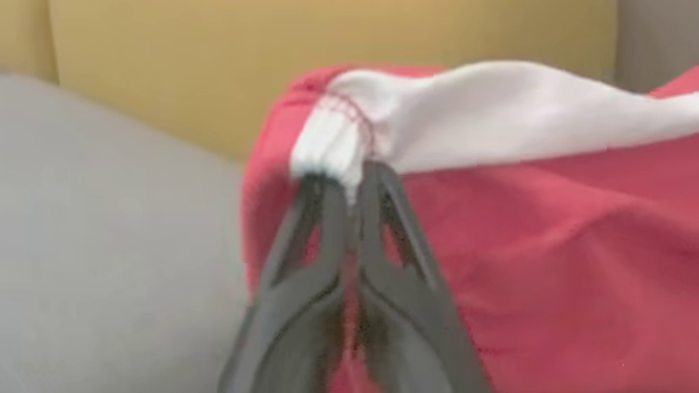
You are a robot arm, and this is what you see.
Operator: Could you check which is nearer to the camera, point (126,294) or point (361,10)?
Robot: point (126,294)
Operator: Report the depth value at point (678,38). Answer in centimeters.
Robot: 79.6 cm
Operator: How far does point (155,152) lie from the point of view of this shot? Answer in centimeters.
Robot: 89.2 cm
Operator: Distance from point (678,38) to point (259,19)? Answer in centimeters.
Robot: 52.9 cm
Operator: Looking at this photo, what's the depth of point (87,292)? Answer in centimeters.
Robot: 55.6 cm
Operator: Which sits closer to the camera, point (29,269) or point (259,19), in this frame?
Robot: point (29,269)
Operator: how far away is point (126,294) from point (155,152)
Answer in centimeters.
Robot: 37.0 cm
